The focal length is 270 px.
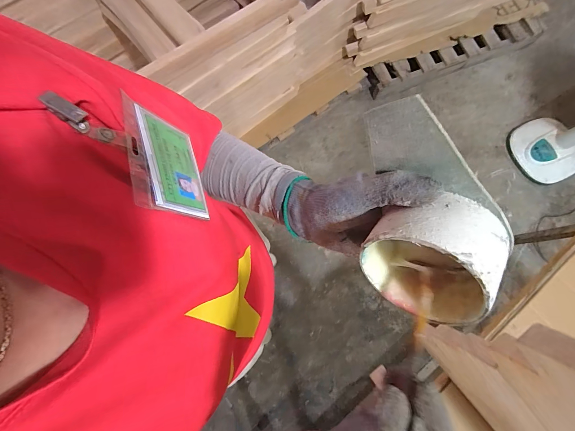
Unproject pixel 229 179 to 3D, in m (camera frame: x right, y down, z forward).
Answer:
(-0.066, -0.042, 0.315)

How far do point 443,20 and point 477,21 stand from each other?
30.6 cm

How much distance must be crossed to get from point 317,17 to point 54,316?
1.28m

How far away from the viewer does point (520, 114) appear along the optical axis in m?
1.55

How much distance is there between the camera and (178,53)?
2.381 ft

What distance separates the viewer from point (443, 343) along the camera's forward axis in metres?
0.43

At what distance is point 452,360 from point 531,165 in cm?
153.2

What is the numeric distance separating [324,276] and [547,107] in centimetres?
169.7

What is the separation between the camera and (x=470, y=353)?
37.0 cm

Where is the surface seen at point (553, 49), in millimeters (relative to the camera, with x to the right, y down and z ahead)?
(1612, -1008, 1664)

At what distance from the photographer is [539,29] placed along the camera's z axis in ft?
5.27

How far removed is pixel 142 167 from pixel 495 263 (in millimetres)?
241

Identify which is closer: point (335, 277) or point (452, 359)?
point (452, 359)

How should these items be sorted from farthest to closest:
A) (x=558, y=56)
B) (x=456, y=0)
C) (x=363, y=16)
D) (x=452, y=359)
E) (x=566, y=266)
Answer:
(x=558, y=56), (x=456, y=0), (x=363, y=16), (x=566, y=266), (x=452, y=359)

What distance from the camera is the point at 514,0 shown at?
5.247 ft

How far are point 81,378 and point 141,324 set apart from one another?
0.04m

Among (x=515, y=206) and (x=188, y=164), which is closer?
(x=188, y=164)

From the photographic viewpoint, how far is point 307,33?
1.12 m

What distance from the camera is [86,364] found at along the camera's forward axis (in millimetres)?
174

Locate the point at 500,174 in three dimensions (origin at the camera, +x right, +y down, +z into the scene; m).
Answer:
(1.153, -0.220, 1.485)

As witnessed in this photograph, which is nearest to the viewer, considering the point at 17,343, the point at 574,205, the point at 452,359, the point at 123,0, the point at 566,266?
the point at 17,343

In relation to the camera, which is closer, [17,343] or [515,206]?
[17,343]

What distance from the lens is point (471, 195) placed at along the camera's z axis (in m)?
0.17
